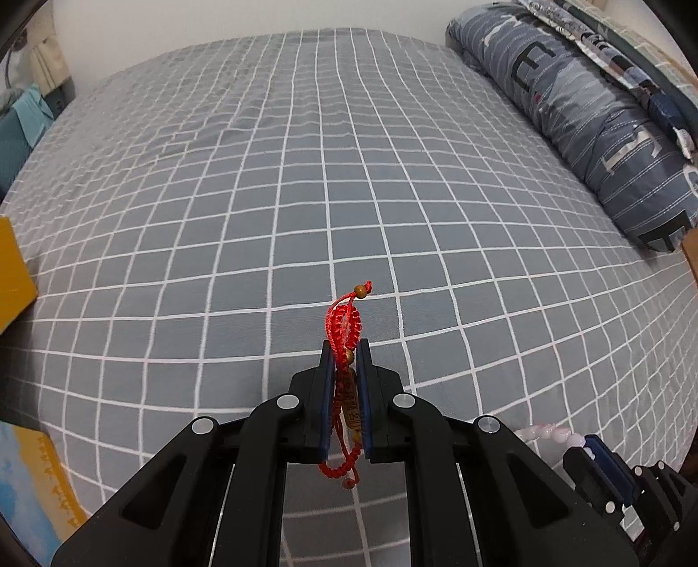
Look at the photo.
Pixel (540, 396) lies at roughly 17.3cm from the camera.
The camera is separated from pixel (442, 459) by 5.4cm.
Pixel (442, 459) lies at a distance from pixel (540, 396) of about 18.8cm.
In this image, the depth of pixel (134, 299) is roughly 18.7cm.
Seen from the camera, pixel (129, 363) lies at a depth of 15.7cm.
